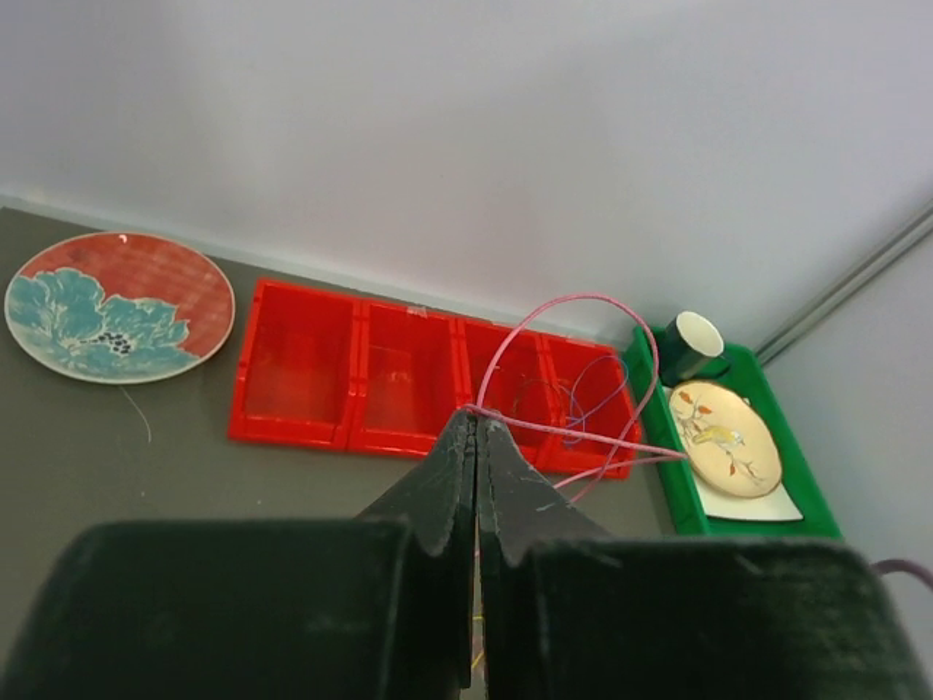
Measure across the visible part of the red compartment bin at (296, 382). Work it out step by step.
Actual size ≈ 18.0 cm
Edge pixels: (288, 442), (312, 289)
Apparent size = √((312 − 288)² + (442 − 289)²) = 155 px
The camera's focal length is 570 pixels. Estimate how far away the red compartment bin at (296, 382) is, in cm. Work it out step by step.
Distance = focal length × actual size ÷ apparent size = 570 × 18.0 ÷ 155 = 66.2 cm
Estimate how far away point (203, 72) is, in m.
0.598
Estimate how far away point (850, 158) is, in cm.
72.7
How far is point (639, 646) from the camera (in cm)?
3.0
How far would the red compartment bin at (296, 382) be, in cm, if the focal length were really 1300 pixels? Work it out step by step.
Distance = focal length × actual size ÷ apparent size = 1300 × 18.0 ÷ 155 = 151.0 cm
